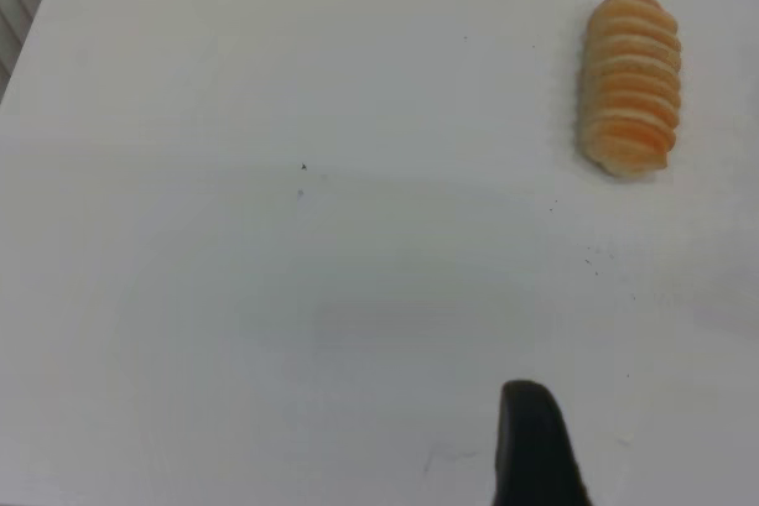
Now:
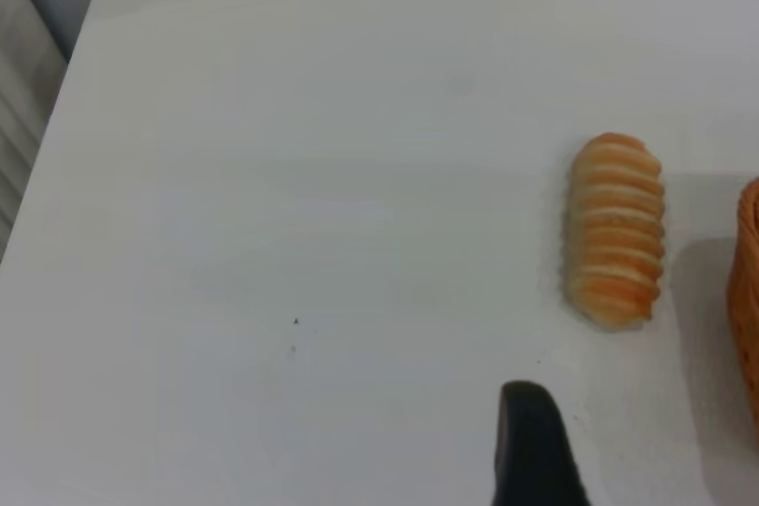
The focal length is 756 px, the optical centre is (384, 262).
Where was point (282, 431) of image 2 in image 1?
[289, 268]
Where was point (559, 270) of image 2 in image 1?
[571, 125]
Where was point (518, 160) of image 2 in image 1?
[531, 22]
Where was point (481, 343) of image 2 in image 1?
[491, 191]
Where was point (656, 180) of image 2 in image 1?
[674, 35]
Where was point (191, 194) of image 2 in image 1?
[196, 47]
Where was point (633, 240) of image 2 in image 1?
[649, 87]
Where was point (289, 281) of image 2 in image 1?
[296, 130]
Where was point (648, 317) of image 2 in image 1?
[663, 165]
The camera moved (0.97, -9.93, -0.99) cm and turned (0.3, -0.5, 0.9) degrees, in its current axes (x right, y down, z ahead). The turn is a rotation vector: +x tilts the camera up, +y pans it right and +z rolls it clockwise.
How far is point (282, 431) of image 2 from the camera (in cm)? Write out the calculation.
In image 1: (289, 268)
Lens distortion: small
Corrected for the turn = (289, 268) rotated by (-0.3, 0.5, -0.9) degrees = (296, 273)
Shift in y = 273 - 431 = -158 px
Pixels from centre = 273 - 262 = 11 px
Depth = (focal length · move down - pixels from centre · move ahead) / shift = (756 · (-9.93) - 11 · (-0.99)) / (-158) = (-7507.08 - (-10.89)) / (-158) = -7496.19 / (-158) = 47.4 cm
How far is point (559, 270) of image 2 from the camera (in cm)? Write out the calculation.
In image 1: (571, 125)
Lens distortion: small
Corrected for the turn = (571, 125) rotated by (-0.3, 0.5, -0.9) degrees = (576, 126)
Shift in y = 126 - 270 = -144 px
Pixels from centre = 126 - 262 = -136 px
Depth = (focal length · move down - pixels from centre · move ahead) / shift = (756 · (-9.93) - (-136) · (-0.99)) / (-144) = (-7507.08 - 134.64) / (-144) = -7641.72 / (-144) = 53.1 cm
